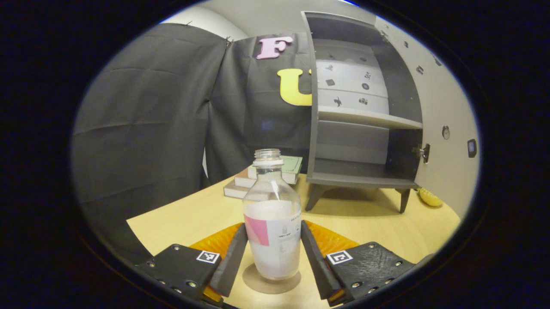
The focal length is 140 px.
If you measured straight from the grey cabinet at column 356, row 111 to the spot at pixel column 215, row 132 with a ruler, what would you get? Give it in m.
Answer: Around 0.972 metres
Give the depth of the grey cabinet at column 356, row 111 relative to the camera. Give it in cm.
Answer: Around 30.8 centimetres
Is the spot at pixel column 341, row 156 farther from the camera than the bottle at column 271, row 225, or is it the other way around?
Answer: The spot at pixel column 341, row 156
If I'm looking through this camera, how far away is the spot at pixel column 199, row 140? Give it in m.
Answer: Around 0.893 metres
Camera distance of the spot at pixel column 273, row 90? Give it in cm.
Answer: Around 83.3 centimetres
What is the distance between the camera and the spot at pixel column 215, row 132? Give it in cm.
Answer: Around 99.6 centimetres
